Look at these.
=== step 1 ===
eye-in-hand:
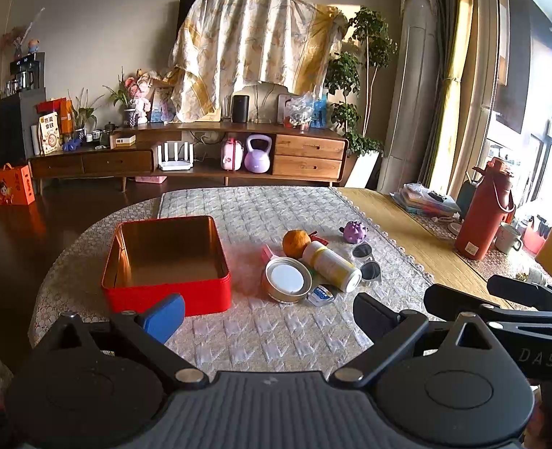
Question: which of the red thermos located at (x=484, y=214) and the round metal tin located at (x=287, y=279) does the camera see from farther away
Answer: The red thermos.

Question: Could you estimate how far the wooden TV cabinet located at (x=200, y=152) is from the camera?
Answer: 2046 mm.

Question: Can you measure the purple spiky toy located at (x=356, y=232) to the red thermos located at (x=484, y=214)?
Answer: 357 mm.

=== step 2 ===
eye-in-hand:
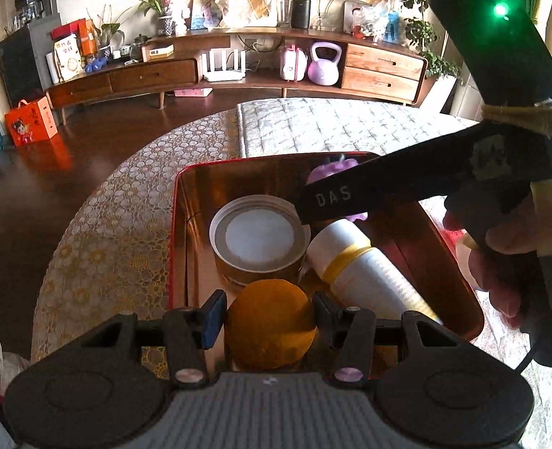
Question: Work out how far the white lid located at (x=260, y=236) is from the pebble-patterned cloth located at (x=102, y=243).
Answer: 164 mm.

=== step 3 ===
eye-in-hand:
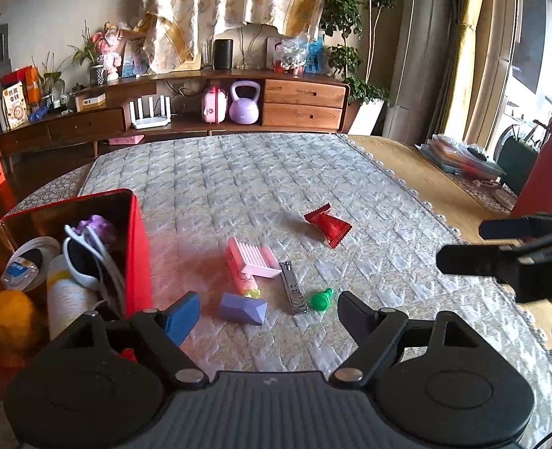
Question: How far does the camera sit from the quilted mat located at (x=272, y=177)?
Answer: 406 mm.

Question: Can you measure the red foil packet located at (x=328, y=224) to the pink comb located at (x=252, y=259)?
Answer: 102 mm.

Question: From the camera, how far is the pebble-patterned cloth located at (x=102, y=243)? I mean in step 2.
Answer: 232 mm.

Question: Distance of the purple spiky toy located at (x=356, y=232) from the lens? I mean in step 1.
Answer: 558 mm.

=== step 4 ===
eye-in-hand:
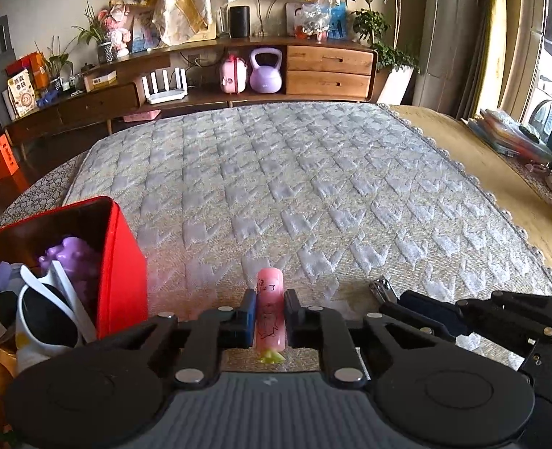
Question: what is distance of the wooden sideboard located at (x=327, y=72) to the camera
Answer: 1326 mm.

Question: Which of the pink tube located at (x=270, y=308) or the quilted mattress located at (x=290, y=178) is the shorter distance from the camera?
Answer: The pink tube.

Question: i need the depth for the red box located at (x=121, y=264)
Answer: 143 mm.

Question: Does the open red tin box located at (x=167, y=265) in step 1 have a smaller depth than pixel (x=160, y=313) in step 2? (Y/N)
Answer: N.

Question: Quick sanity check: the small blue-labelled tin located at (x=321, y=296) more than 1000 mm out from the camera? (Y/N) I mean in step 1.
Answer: N.

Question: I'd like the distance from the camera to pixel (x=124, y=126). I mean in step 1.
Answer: 1694 mm.

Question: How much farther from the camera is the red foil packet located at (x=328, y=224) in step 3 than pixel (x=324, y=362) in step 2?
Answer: 136 mm.

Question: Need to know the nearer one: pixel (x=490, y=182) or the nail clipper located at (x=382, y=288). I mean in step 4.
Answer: The nail clipper located at (x=382, y=288).

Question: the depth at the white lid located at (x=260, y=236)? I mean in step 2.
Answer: 206 mm.

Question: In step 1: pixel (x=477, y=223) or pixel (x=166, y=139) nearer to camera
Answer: Pixel (x=477, y=223).

